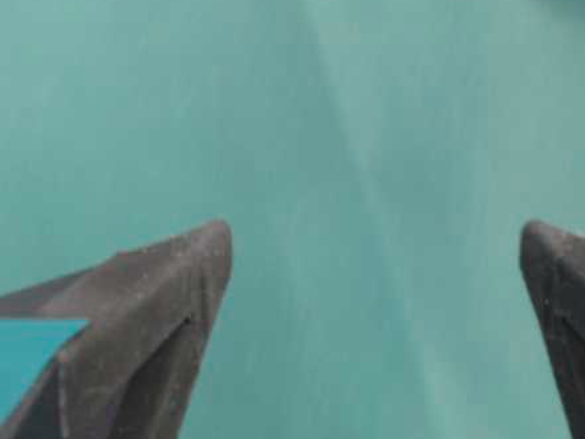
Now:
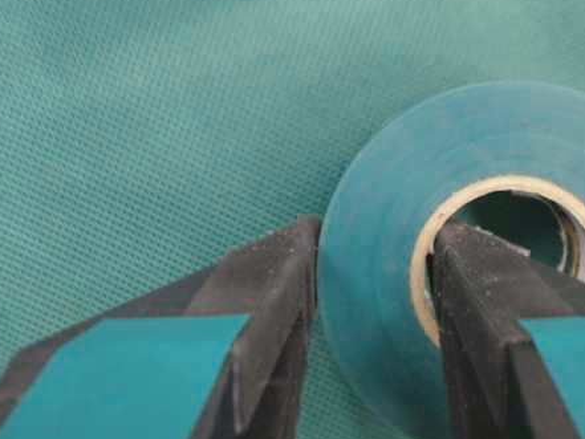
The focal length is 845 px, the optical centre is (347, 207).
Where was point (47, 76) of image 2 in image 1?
out of view
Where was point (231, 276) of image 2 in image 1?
on the gripper
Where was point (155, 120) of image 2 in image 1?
out of view
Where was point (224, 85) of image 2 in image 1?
out of view
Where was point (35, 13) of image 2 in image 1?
out of view
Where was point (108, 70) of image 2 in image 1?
out of view
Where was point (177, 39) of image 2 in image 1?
out of view
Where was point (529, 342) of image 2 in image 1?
on the gripper
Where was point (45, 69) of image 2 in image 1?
out of view
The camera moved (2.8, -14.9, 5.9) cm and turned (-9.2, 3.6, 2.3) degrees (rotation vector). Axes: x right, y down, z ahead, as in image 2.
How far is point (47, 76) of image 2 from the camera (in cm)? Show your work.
Match in image 1: out of view, so can't triangulate
Depth by eye ≈ 17.2 cm
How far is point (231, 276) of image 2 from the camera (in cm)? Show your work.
Match in image 1: it moves with the camera, so can't triangulate
Depth by eye ≈ 11.3 cm
